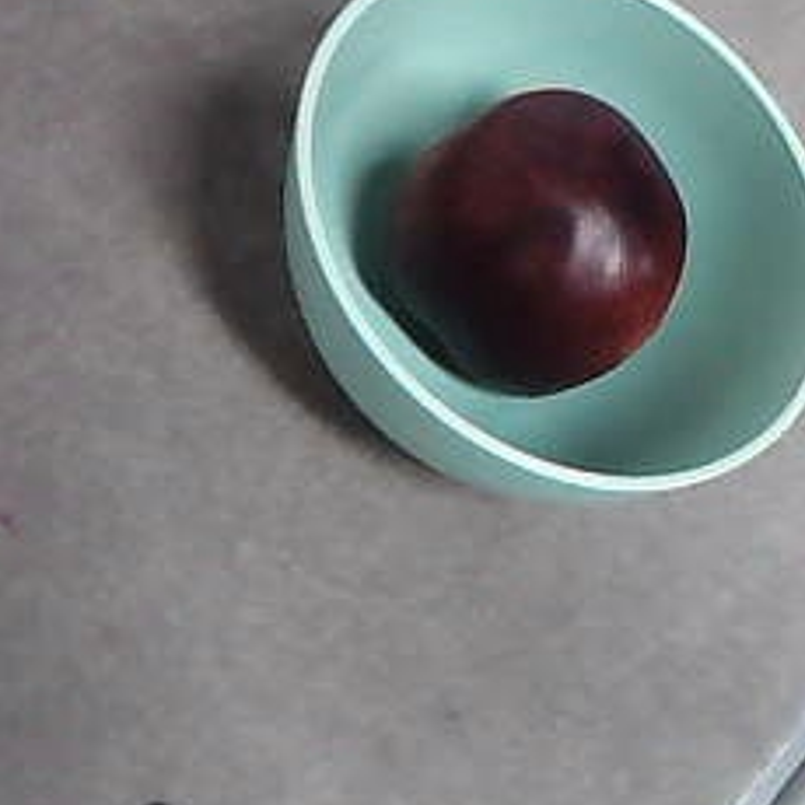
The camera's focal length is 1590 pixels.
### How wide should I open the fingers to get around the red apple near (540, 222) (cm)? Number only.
6.2

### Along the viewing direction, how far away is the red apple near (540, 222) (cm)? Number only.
31.1

